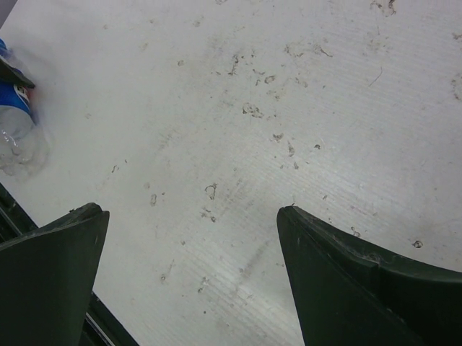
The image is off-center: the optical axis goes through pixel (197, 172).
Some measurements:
**In centimeters, what are the coordinates of the bottle in a camera-aligned frame (x right, y down, z forward) whose origin is the gripper's fingertip point?**
[-23.3, -5.4, 24.5]

**How is the label positioned relative to the gripper's fingertips? Answer with x, y, z in centimeters, where the camera axes are x right, y down, z forward.**
[-23.7, -11.5, 23.0]

